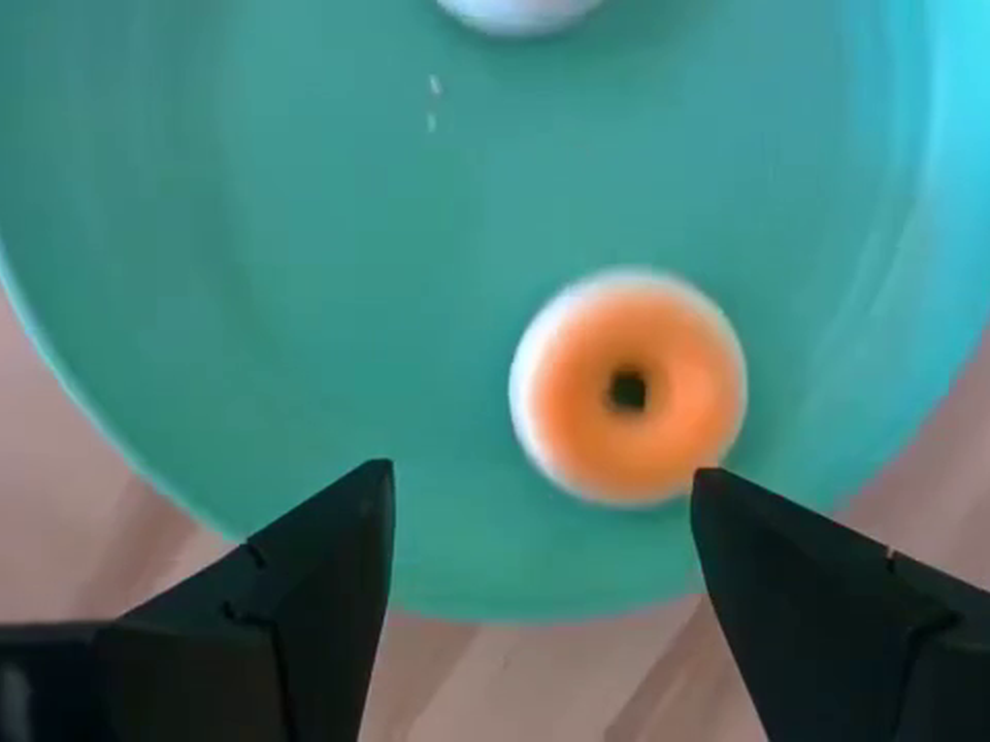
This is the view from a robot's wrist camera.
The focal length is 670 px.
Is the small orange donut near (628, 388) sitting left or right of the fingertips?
right
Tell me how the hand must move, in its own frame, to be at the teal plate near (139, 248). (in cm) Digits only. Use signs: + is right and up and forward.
[-7.9, 3.5, 3.3]
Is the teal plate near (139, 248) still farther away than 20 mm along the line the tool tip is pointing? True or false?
true
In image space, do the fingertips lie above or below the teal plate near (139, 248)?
below
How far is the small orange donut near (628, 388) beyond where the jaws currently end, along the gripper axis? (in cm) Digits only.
3.5
